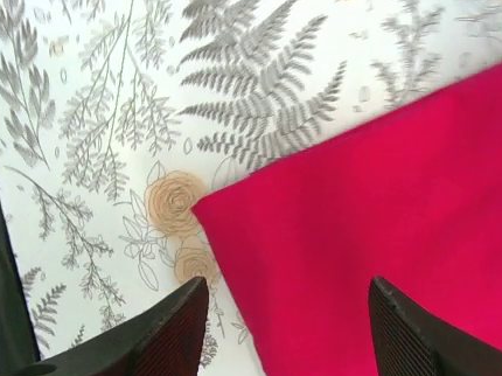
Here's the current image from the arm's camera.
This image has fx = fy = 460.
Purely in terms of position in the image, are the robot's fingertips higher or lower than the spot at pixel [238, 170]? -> lower
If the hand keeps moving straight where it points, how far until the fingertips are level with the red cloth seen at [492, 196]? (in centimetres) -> 8.6 centimetres
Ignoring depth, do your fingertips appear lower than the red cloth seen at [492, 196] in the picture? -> yes
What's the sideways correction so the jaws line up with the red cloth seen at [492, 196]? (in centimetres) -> right: 10.7 centimetres
